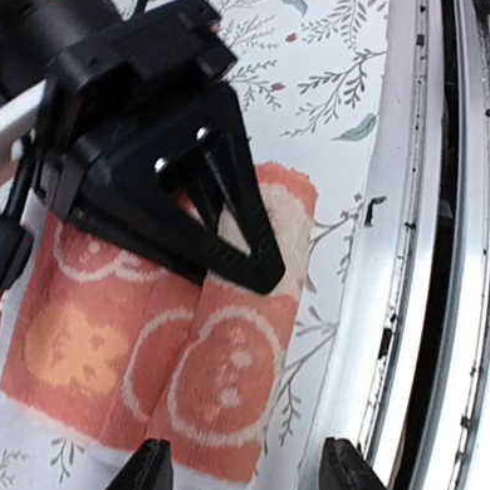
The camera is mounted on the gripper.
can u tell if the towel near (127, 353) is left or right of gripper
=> left
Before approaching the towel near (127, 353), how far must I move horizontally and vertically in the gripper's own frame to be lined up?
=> 2.0 inches to the left, 1.3 inches down
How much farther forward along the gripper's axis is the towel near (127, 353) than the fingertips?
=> about 3.0 inches
